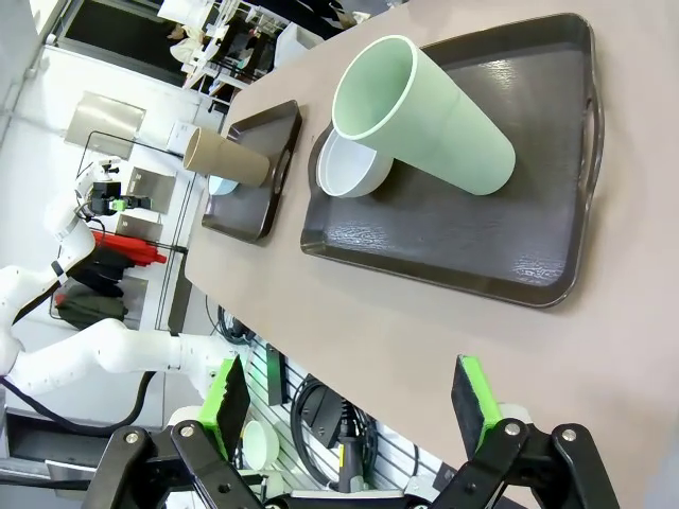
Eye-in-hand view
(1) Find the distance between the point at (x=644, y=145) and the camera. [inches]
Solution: 9in
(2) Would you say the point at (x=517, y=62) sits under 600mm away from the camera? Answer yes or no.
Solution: yes
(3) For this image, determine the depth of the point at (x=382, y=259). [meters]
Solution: 0.44m
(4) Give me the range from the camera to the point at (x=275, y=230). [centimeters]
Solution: 67cm
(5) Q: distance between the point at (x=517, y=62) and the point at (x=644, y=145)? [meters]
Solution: 0.17m
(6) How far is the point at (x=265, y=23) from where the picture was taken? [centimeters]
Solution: 289cm
